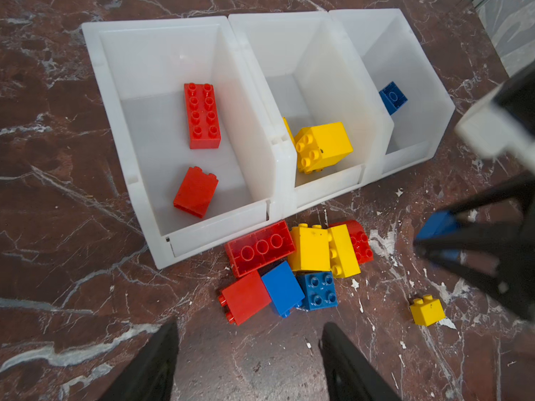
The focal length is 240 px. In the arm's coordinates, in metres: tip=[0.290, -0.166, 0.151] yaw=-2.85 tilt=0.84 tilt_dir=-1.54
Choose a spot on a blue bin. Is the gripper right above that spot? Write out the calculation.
Blue bin: at (367, 14)
Spot straight below the gripper: (204, 310)
Gap right in the picture ≈ 0.166 m
Gap up in the picture ≈ 0.307 m
Picture right, in the arm's axes = (cos(yaw), sin(yaw)) = (cos(-2.85), sin(-2.85)) = (-0.958, -0.287)
Picture up, in the arm's axes = (-sin(yaw), cos(yaw)) = (0.287, -0.958)
Move = gap right × picture right + gap up × picture up = 0.166 × (-0.958, -0.287) + 0.307 × (0.287, -0.958) = (-0.071, -0.342) m
Target = tip + move = (0.290, -0.166) + (-0.071, -0.342) = (0.219, -0.508) m
Distance to move = √((-0.071)² + (-0.342)²) = 0.349 m
Lined up (within 0.02 m)? 0.349 ≥ 0.02, so no
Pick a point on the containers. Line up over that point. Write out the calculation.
Containers: at (153, 23)
Spot straight below the gripper: (204, 310)
Gap right in the picture ≈ -0.065 m
Gap up in the picture ≈ 0.213 m
Picture right, in the arm's axes = (cos(yaw), sin(yaw)) = (cos(-2.85), sin(-2.85)) = (-0.958, -0.287)
Picture up, in the arm's axes = (-sin(yaw), cos(yaw)) = (0.287, -0.958)
Move = gap right × picture right + gap up × picture up = -0.065 × (-0.958, -0.287) + 0.213 × (0.287, -0.958) = (0.123, -0.185) m
Target = tip + move = (0.290, -0.166) + (0.123, -0.185) = (0.413, -0.351) m
Distance to move = √(0.123² + (-0.185)²) = 0.222 m
Already lined up (within 0.02 m)? 0.222 ≥ 0.02, so no
